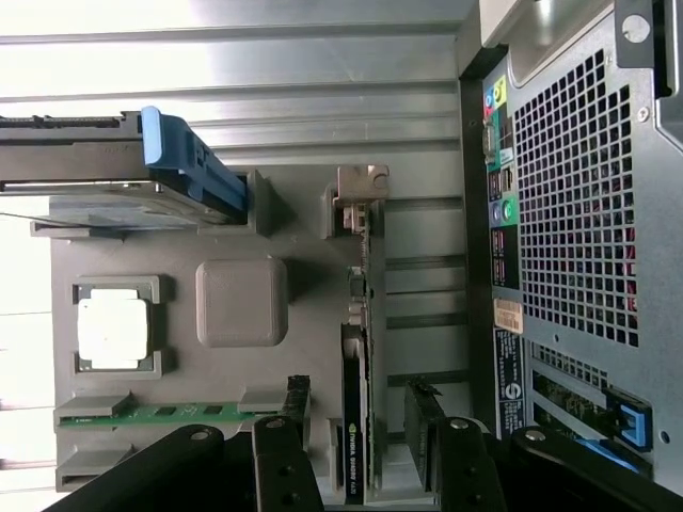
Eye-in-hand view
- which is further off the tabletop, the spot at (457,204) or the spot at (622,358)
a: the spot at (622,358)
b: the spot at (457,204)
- a
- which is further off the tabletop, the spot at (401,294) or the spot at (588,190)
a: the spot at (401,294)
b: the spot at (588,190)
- b
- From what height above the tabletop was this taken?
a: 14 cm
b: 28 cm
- b
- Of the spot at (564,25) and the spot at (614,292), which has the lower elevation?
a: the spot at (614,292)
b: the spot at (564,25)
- b
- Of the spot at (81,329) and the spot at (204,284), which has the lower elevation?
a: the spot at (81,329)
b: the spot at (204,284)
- a
